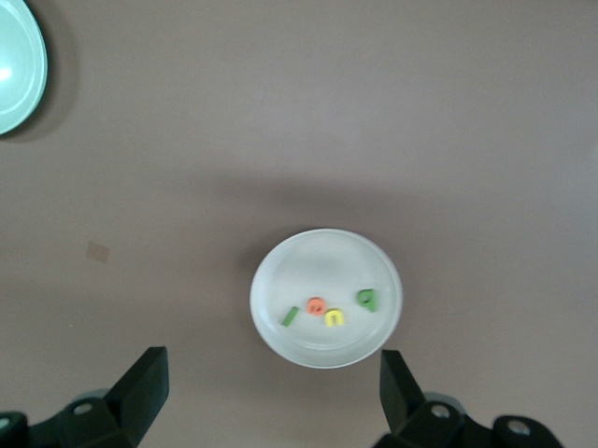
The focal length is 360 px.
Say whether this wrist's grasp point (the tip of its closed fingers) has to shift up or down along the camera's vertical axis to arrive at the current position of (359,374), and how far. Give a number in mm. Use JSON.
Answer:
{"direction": "down", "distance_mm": 159}

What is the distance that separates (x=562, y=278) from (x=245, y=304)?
0.438 metres

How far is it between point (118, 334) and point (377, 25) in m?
0.547

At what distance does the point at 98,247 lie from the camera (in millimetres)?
498

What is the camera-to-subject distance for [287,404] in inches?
21.35

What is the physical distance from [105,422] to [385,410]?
0.319ft

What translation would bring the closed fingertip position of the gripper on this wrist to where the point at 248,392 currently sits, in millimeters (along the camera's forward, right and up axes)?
(376, -69, -191)

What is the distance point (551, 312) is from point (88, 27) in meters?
0.714

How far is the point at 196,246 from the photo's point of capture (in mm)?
494

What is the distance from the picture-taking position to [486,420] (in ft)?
1.765

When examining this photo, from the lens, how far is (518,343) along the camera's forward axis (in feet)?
1.677

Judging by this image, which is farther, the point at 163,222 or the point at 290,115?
the point at 163,222

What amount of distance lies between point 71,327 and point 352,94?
514mm

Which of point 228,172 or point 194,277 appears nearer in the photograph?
point 228,172

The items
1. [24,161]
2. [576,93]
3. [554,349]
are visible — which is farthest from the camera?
[554,349]

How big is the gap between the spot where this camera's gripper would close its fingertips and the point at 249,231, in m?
0.334

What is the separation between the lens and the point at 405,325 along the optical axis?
1.674ft

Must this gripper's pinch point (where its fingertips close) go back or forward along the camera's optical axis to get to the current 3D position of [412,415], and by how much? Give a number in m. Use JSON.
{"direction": "back", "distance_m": 0.058}

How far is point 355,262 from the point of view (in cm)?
48.9

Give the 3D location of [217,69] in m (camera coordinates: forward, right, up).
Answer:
(0.446, -0.104, 0.194)

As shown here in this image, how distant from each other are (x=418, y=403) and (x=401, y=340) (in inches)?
16.95

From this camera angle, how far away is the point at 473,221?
0.477 m

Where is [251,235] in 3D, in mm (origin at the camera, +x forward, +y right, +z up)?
(489, -67, -14)

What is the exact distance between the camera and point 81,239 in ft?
1.627

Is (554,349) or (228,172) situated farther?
(554,349)

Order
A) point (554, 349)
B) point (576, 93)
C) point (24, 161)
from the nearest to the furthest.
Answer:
point (576, 93) → point (24, 161) → point (554, 349)

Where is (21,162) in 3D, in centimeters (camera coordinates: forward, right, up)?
(47.6, -37.1, 8.3)
